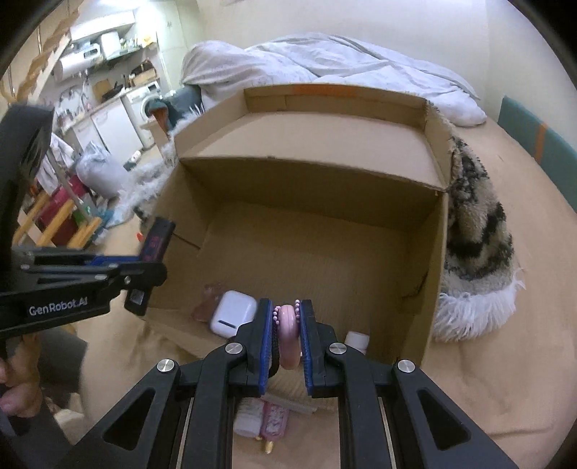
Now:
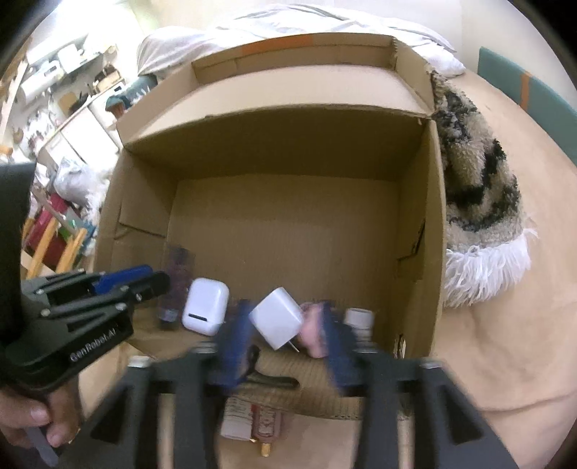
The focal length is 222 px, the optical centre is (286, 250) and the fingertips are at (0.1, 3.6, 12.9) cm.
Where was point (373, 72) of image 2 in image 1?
[404, 133]
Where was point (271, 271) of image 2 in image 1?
[297, 294]
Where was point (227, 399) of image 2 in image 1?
[244, 398]
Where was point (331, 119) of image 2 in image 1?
[369, 181]
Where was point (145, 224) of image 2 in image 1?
[185, 233]
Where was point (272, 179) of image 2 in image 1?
[306, 217]
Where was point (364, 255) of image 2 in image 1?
[375, 291]
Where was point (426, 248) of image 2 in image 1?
[427, 291]
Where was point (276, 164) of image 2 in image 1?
[313, 205]
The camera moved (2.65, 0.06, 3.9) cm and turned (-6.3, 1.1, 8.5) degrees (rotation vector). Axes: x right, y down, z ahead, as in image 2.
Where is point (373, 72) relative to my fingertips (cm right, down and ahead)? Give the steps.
Match in image 1: (404, 133)
Lens distortion: too large to triangulate
Estimated depth ~ 15.9 cm
Right of the camera ~ 8.8 cm
Down from the camera ~ -18.1 cm
Offset = (right, down, depth) - fingertips = (8.8, -18.1, 15.9) - (0.1, 3.6, 12.9) = (8.7, -21.7, 3.0) cm
Between the fingers? no
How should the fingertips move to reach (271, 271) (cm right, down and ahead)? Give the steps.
Match in image 1: (297, 294)
Lens distortion: small
With the camera's turn undone = (297, 294) rotated by (6.3, -1.1, -8.5) degrees = (297, 267)
Disparity in x = 297 - 271 = 26 px
Pixels from centre = 297 - 286 = 11 px
Depth = (focal length * move right - pixels from centre * move ahead) / disparity = (222 * 2.65 - 11 * 3.9) / 26 = (588.3 - 42.9) / 26 = 545.4 / 26 = 21.0 cm
Right of the camera = (x - centre x) * depth / focal length = (271 - 286) * 21.0 / 222 = -1.4 cm
Down from the camera = (y - centre y) * depth / focal length = (271 - 250) * 21.0 / 222 = 2.0 cm
Offset = (right, down, depth) - fingertips = (-1.4, 2.0, 21.0) - (0.1, 3.6, 12.9) = (-1.5, -1.6, 8.1) cm
Between the fingers? no
